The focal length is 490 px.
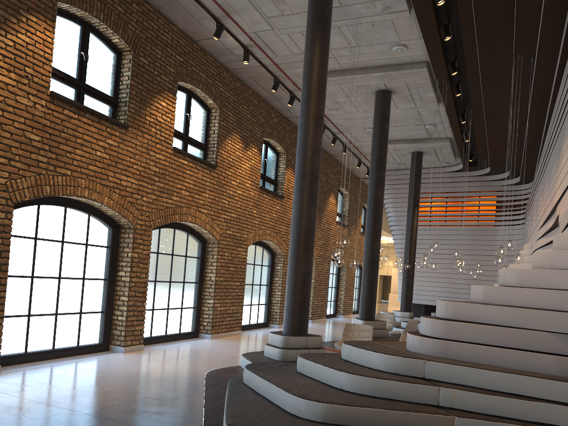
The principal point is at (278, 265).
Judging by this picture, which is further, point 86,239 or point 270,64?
point 270,64

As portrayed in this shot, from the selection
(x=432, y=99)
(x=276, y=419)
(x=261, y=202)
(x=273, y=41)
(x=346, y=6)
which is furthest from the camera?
(x=261, y=202)

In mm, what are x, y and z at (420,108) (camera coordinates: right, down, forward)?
(3557, -3934, 12261)

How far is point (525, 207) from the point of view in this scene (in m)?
16.5

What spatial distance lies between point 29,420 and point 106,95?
559cm

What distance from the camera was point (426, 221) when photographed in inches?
798

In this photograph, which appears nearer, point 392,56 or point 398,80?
point 392,56

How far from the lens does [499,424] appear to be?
12.5ft

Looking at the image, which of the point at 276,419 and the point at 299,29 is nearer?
the point at 276,419

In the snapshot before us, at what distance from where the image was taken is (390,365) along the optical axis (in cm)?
449

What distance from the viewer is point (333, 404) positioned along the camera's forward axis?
3996 millimetres

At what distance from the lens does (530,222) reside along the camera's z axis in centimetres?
1277

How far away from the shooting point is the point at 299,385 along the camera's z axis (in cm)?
455

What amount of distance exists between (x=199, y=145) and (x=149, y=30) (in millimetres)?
2624

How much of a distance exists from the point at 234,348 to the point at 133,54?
18.9 feet

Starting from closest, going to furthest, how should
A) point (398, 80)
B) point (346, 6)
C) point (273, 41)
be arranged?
point (346, 6)
point (273, 41)
point (398, 80)

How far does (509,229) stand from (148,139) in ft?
43.7

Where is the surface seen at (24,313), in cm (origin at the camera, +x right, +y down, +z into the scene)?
(-369, 70, 712)

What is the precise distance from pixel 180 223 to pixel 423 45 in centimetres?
594

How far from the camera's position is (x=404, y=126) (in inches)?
555

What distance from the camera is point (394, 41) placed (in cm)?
926

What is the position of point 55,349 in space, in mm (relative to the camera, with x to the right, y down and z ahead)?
(-3464, 1301, 7591)

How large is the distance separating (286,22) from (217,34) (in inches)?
50.5
